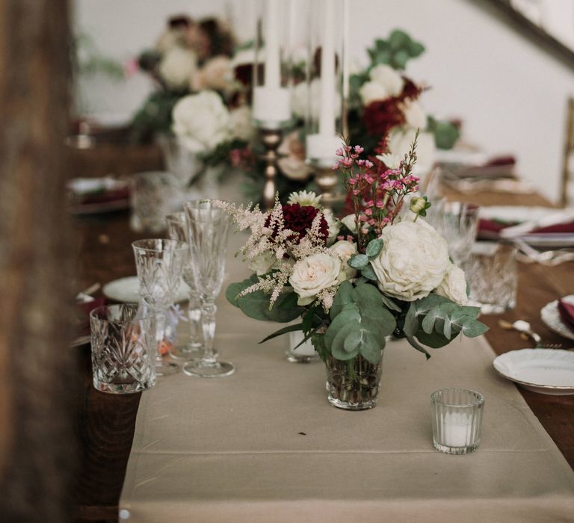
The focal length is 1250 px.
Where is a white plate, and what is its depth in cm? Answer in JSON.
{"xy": [133, 288], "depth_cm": 184.1}
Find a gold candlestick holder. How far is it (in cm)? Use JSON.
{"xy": [270, 163], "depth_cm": 210.4}
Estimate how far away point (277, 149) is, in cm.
210.2
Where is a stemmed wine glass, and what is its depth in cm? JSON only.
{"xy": [207, 277], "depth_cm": 153.4}
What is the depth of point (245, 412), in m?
1.441
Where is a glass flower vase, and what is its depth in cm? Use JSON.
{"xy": [353, 382], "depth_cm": 143.8}
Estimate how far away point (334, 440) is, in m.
1.373
